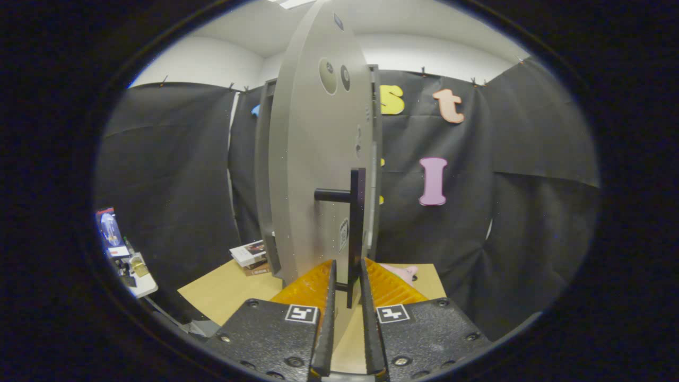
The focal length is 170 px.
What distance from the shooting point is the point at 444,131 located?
0.47 m

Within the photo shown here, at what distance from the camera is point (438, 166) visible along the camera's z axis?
50.2 centimetres

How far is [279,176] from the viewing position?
9.8cm

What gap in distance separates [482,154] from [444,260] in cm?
48.2

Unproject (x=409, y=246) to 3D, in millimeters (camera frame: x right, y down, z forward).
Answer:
(238, 226, 567)

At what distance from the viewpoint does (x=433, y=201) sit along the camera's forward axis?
52.5 cm

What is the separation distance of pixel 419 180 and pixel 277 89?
53.1 cm

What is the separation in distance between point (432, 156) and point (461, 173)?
12.7 cm

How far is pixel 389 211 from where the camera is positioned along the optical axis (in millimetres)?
569

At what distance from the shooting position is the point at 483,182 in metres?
0.46

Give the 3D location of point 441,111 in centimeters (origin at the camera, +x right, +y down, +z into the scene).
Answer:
(33.7, -32.6, 45.7)

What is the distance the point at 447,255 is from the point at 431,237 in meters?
0.13

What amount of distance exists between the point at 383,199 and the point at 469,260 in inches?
18.93

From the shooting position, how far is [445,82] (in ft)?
1.36

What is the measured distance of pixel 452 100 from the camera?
16.93 inches

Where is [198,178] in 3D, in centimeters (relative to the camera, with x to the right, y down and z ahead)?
(-71.0, -8.3, 59.7)

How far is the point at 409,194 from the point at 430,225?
0.503ft

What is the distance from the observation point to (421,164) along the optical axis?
517mm
